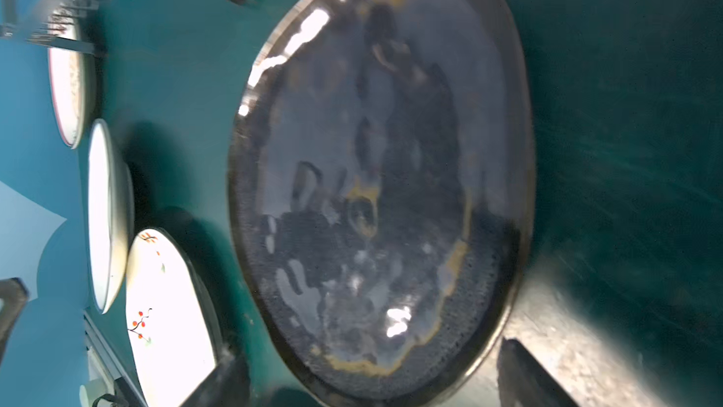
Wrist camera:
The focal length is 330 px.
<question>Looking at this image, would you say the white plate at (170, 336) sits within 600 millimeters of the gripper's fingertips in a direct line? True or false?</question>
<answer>True</answer>
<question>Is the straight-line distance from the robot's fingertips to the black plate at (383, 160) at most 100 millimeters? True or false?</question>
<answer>True</answer>
